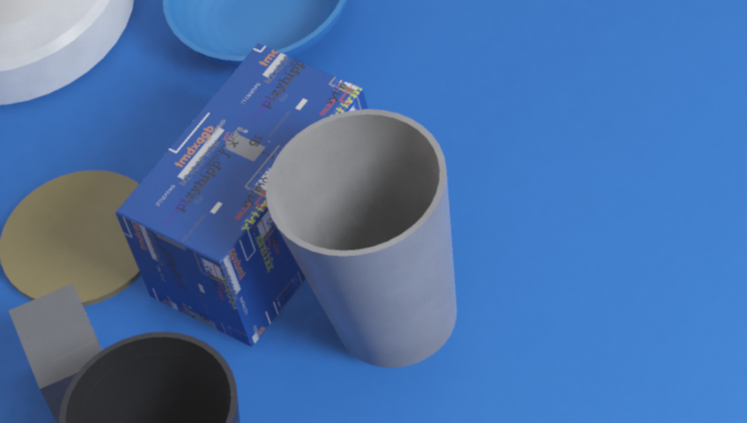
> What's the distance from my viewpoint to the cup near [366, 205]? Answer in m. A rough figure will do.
1.4 metres or so.
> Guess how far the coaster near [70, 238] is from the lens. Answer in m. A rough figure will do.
The depth is 1.5 metres.
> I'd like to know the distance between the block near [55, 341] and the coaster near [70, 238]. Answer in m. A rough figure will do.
Straight line: 0.1 metres.
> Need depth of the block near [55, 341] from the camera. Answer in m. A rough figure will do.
The camera is 1.4 metres from the block near [55, 341].
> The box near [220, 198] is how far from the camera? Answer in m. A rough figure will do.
It's roughly 1.4 metres from the lens.
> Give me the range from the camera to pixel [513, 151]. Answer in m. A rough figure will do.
Depth: 1.5 metres.
